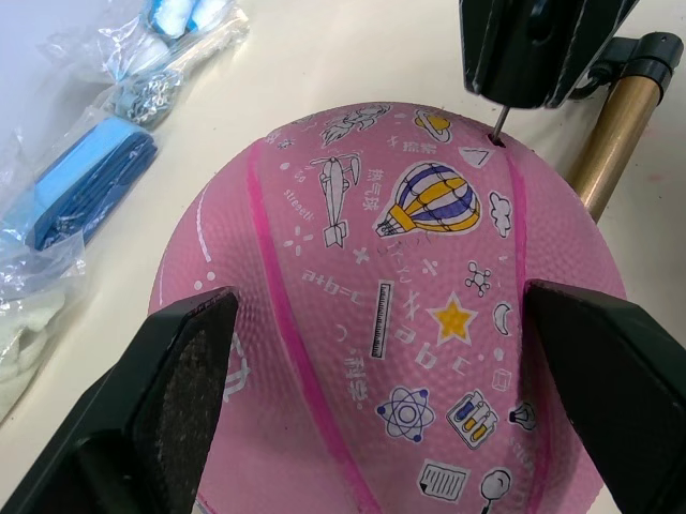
- pixel (91, 206) camera depth: 45.7 centimetres
- pixel (644, 342) camera depth: 6.8 centimetres
- pixel (347, 306) camera depth: 9.0 centimetres
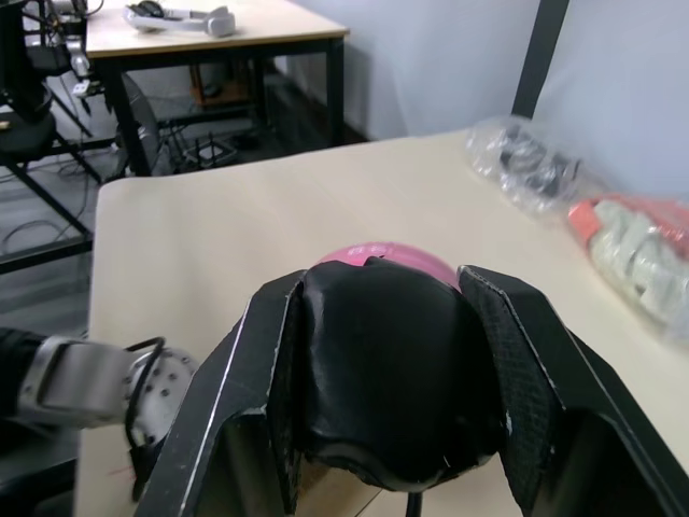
- the black T-handle at (388, 366) camera depth: 7.1 centimetres
- pixel (99, 45) camera depth: 115.3 centimetres
- pixel (266, 355) camera depth: 6.3 centimetres
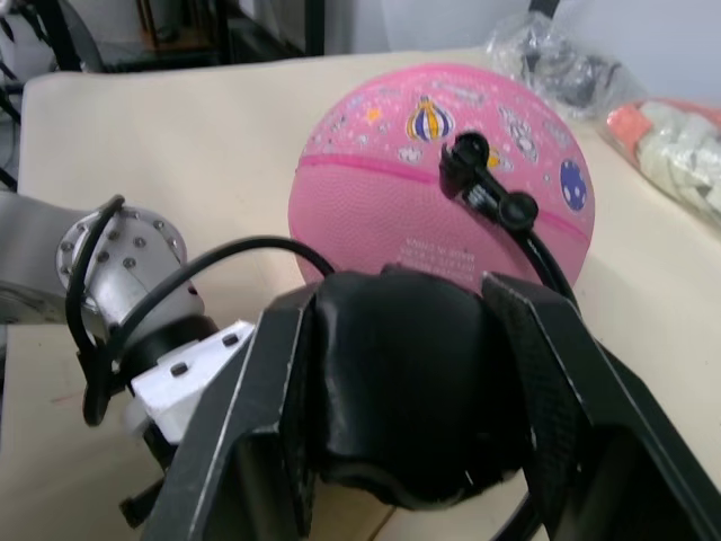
- pixel (336, 442) camera depth: 6.5 centimetres
- pixel (63, 280) camera depth: 20.5 centimetres
- the black T-handle at (409, 383) camera depth: 7.1 centimetres
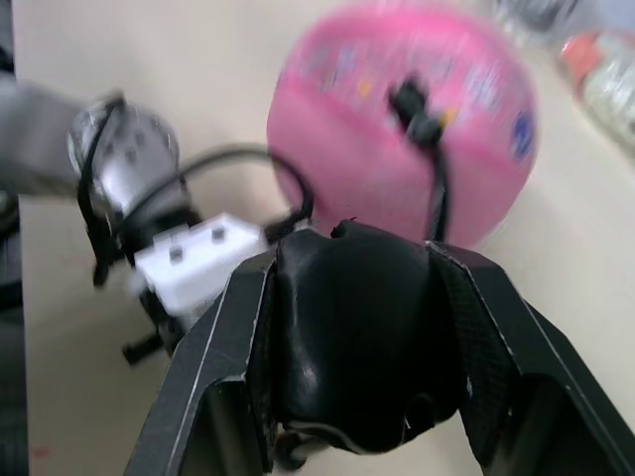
- the black handle at (362, 337) camera depth: 7.1 centimetres
- pixel (371, 129) camera depth: 22.3 centimetres
- pixel (538, 347) camera depth: 5.9 centimetres
